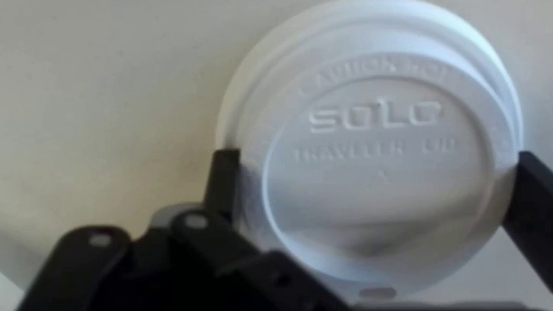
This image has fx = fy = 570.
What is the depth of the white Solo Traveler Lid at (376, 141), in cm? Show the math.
Physical size ~ 8.3 cm
Endpoints: (242, 63), (503, 216)
Apparent size = sqrt((503 - 242)**2 + (216 - 63)**2) = 303 px
Depth = focal length * physical size / apparent size = 570 * 8.3 / 303 = 15.6 cm
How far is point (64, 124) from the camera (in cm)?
16.6
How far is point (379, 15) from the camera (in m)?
0.146
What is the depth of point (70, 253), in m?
0.107
